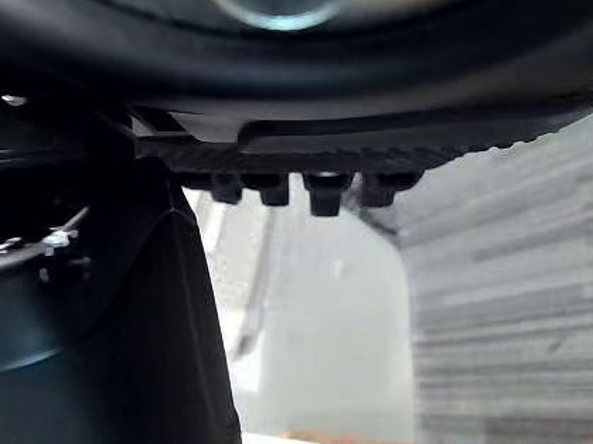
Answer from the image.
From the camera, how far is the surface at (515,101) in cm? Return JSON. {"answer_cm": 6.5}
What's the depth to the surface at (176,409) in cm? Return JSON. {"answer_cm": 6.0}
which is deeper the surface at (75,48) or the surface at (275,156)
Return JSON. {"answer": "surface at (275,156)"}
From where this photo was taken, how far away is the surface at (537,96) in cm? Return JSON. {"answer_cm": 6.5}
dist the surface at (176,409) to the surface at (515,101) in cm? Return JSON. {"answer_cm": 6.6}
